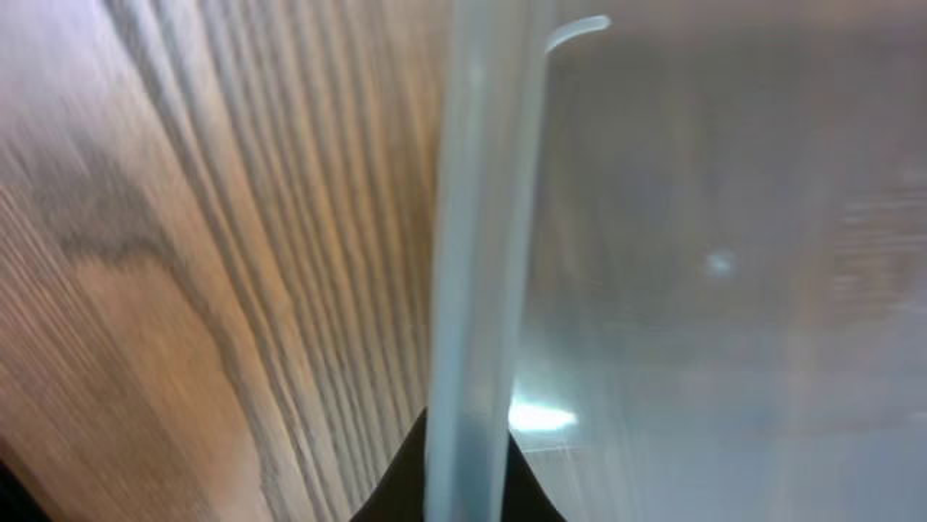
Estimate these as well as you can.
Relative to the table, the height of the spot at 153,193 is 0 mm.
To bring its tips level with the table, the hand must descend 90 mm.
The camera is 164 mm above the table.
